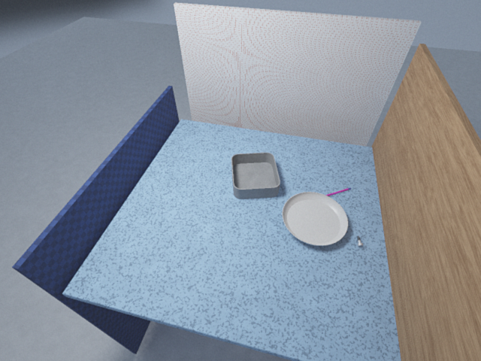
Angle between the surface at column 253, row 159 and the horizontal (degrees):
89
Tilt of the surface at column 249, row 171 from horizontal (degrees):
0
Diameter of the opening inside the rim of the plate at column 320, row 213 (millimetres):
240
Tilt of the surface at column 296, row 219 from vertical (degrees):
90
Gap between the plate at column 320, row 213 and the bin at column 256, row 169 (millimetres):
60
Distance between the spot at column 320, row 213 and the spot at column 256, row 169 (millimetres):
347
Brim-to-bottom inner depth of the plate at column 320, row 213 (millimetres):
25
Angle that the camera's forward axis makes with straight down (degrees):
43
